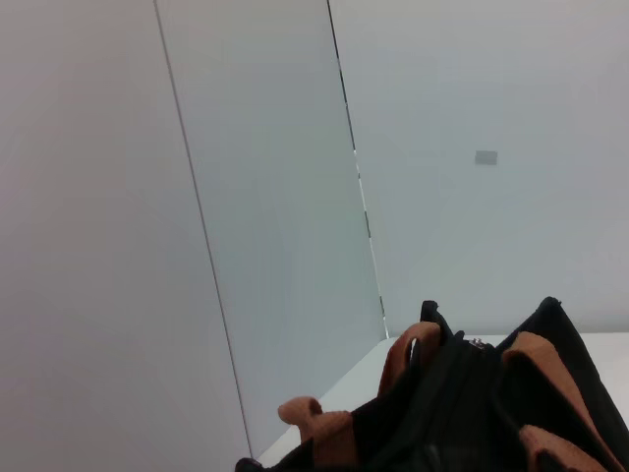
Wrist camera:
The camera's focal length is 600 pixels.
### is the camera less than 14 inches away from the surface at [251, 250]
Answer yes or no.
No.

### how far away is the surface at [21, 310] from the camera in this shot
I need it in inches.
16.8 inches.

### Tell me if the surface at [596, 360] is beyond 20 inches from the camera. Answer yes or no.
Yes.

